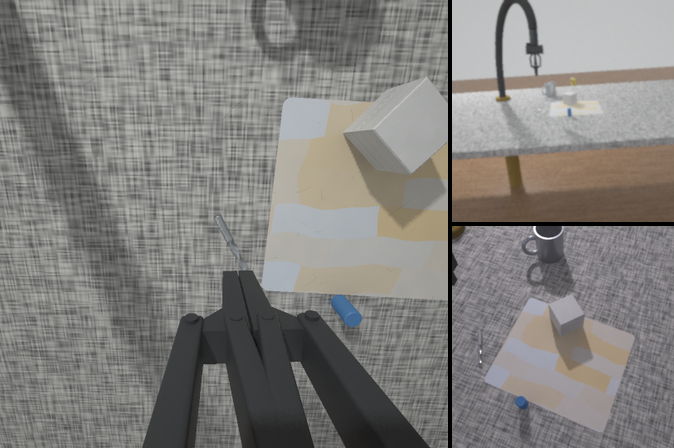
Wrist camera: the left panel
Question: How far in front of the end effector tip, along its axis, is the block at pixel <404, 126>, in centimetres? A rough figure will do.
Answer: approximately 12 centimetres

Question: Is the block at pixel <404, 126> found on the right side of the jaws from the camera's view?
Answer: yes

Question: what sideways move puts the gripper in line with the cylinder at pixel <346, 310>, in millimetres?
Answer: right: 140 millimetres

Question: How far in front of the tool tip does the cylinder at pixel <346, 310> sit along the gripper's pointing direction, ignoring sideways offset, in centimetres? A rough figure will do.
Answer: approximately 14 centimetres

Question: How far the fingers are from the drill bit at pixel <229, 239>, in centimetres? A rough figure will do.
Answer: approximately 17 centimetres

